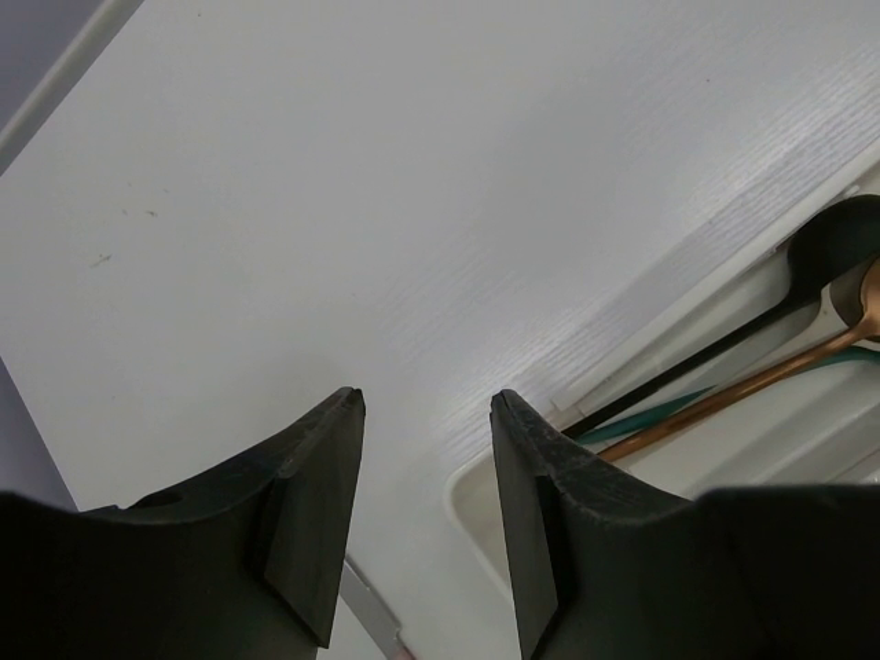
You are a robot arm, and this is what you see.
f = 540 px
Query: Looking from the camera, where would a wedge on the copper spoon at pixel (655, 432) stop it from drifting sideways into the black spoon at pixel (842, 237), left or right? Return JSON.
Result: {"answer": "right"}
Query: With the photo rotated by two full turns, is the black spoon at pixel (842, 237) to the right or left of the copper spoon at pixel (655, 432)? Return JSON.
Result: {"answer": "right"}
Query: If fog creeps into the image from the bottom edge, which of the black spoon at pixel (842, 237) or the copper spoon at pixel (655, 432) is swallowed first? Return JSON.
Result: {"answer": "the copper spoon"}
